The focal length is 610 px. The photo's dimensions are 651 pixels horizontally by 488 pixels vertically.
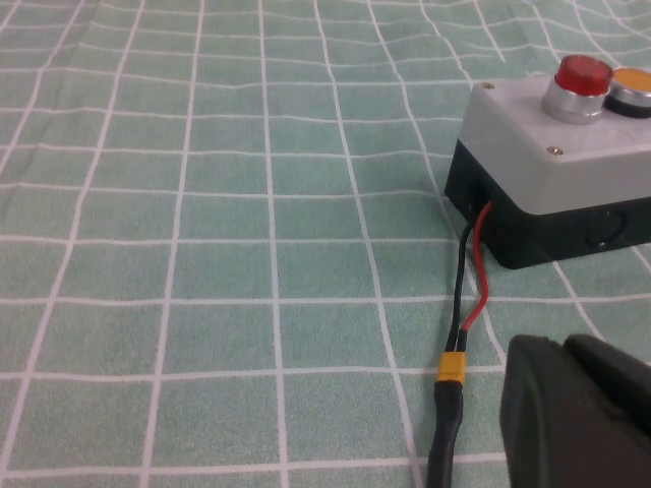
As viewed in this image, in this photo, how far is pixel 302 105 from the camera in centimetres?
41.7

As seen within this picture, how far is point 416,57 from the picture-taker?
47.9 centimetres

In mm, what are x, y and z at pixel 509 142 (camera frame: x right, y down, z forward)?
(88, -51, 287)

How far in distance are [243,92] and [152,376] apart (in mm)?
239

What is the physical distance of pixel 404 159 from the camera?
0.375 m

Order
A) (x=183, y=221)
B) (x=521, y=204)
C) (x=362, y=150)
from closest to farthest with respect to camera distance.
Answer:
1. (x=521, y=204)
2. (x=183, y=221)
3. (x=362, y=150)

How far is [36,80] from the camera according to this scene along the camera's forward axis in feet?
1.365

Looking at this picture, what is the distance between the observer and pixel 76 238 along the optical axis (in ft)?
1.002

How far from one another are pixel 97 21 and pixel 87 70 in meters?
0.085

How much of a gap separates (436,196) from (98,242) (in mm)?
183

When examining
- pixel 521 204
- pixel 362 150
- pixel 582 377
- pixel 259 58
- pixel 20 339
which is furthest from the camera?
pixel 259 58

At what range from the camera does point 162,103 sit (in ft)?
1.334

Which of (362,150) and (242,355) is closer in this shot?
(242,355)

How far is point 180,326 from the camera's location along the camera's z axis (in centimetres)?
26.9

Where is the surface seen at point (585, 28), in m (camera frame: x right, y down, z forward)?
(0.233, -0.196, 0.545)

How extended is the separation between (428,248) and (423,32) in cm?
27.1

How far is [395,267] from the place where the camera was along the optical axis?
1.001ft

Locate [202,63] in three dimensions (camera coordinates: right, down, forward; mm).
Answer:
(-85, -138, 452)

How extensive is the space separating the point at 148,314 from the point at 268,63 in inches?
9.97

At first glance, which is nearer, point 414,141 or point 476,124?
point 476,124

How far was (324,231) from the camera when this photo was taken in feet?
1.057

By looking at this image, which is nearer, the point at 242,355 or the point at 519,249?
the point at 242,355

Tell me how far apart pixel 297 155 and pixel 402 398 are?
177 millimetres
